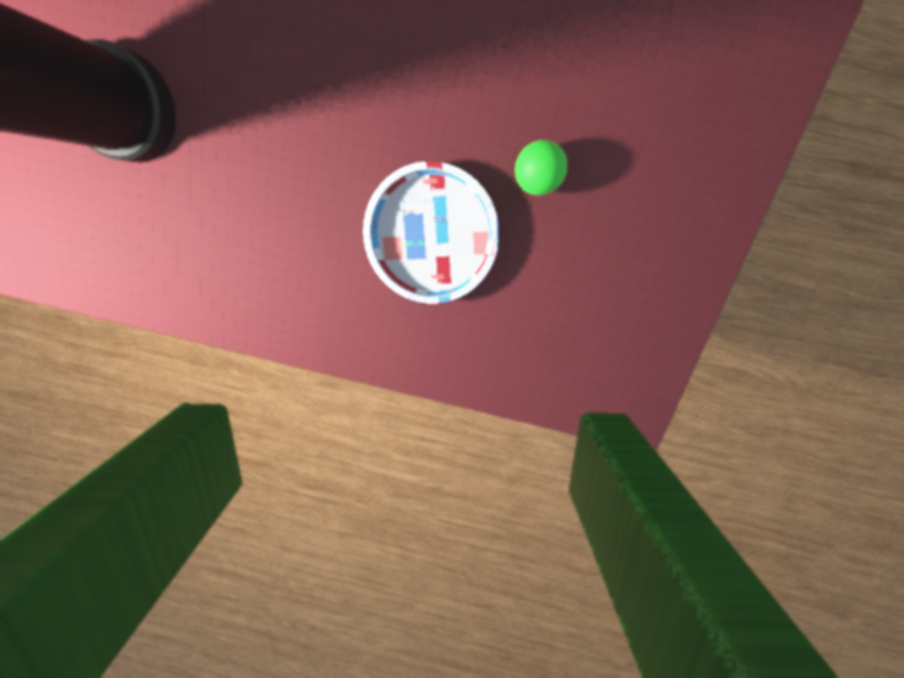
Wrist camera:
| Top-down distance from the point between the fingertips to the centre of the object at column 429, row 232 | 5.1 centimeters |
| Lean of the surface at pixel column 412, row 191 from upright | 89° |
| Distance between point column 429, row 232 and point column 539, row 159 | 10.9 centimeters |
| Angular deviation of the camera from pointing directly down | 18° |
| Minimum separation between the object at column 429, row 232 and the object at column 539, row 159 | 2.7 centimeters |
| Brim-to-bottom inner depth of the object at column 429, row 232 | 1.5 centimeters |
